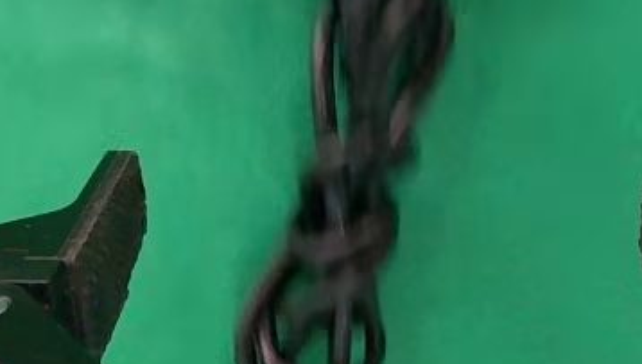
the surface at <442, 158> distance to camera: 10.3 in
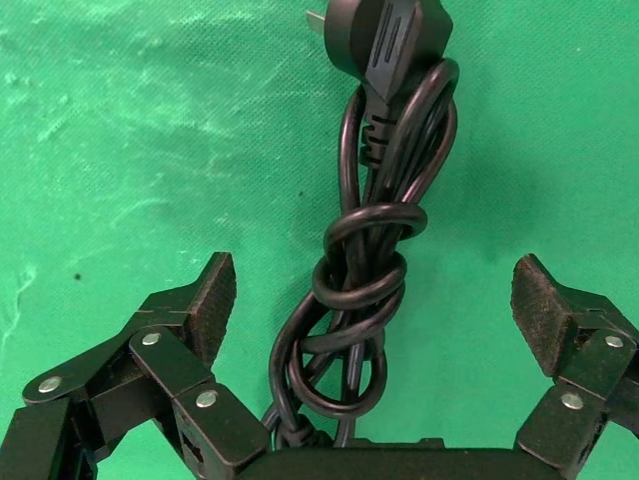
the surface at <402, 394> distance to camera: 8.4 in
